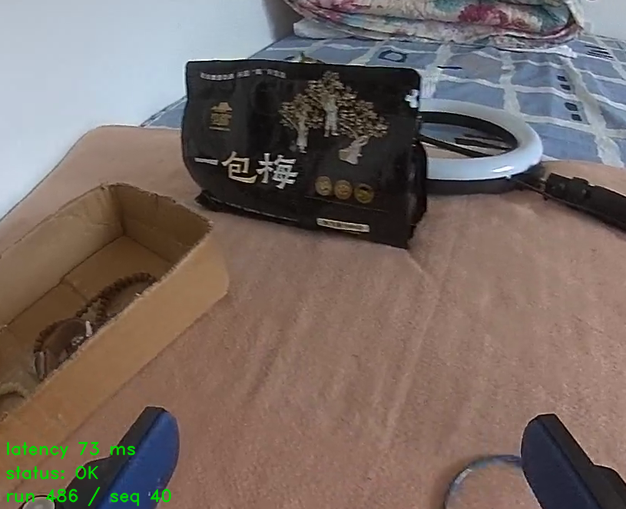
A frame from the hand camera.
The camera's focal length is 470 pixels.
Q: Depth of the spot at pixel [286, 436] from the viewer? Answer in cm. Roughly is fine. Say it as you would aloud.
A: twenty-seven centimetres
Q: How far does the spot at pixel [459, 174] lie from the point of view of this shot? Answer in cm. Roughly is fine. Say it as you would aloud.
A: forty-four centimetres
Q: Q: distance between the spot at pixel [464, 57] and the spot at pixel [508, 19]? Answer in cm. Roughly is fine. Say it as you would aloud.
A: seventeen centimetres
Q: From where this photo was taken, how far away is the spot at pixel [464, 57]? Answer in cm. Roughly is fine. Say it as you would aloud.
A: ninety-one centimetres
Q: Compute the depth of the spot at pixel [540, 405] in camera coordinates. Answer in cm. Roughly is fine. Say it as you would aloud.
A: twenty-six centimetres
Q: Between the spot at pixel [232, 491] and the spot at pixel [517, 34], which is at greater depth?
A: the spot at pixel [517, 34]
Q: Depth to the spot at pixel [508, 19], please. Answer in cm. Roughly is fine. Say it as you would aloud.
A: ninety-two centimetres
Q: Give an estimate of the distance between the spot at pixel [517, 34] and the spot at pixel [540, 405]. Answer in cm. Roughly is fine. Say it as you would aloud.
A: ninety-six centimetres
